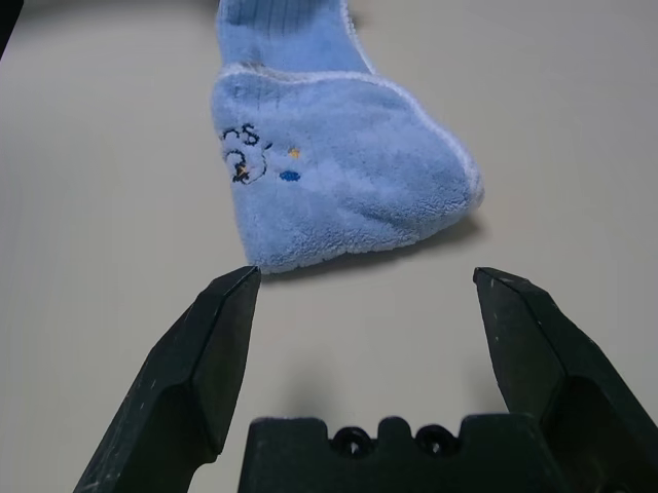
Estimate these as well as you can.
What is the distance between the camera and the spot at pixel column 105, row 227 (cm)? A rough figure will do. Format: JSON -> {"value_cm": 20}
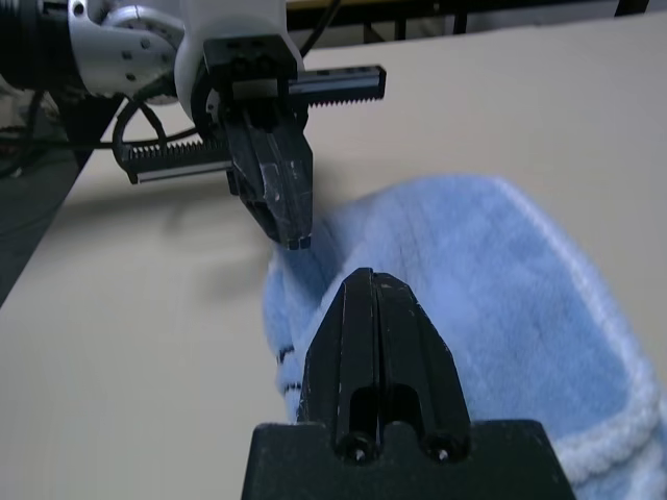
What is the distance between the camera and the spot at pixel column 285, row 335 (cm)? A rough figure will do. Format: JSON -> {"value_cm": 17}
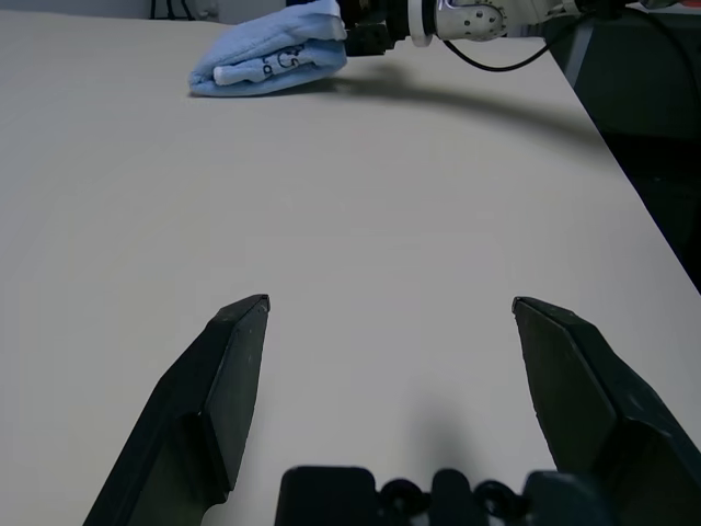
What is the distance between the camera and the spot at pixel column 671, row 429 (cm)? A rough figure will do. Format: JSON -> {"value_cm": 7}
